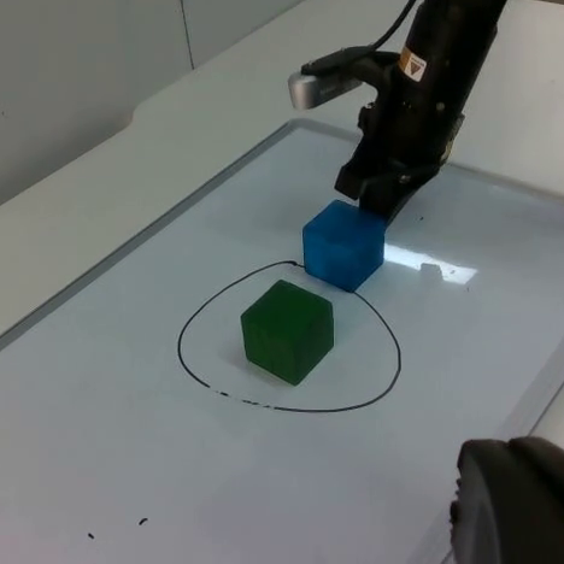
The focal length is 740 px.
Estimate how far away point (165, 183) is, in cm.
78.8
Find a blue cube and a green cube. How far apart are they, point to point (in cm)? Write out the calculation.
Blue cube: at (345, 238), depth: about 59.7 cm
Green cube: at (288, 332), depth: about 51.7 cm
Gap across the image: about 8.9 cm
Depth gap = 59.7 - 51.7 = 8.0 cm
Straight-line distance = sqrt(gap across the image^2 + depth gap^2) = sqrt(8.9^2 + 8.0^2) = 12.0 cm
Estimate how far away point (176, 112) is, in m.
0.909
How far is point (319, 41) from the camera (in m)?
1.003
